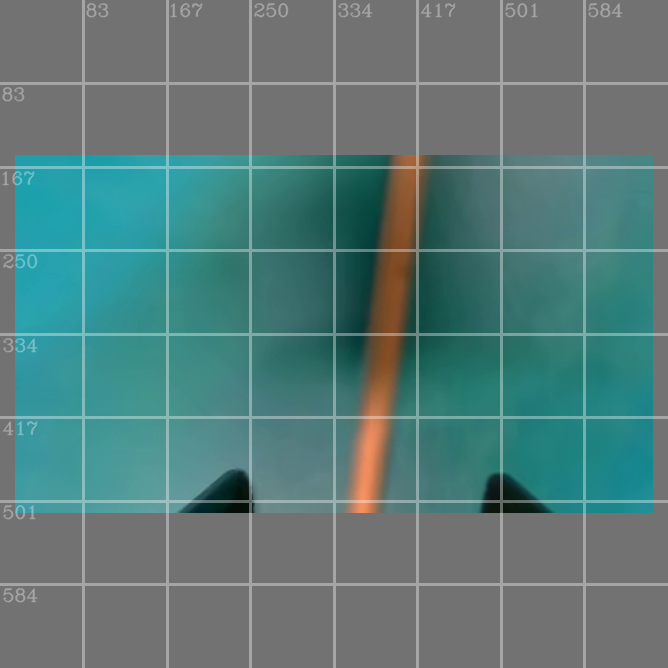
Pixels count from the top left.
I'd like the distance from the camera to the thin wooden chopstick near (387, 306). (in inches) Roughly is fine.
5
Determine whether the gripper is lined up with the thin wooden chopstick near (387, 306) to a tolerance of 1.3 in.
yes
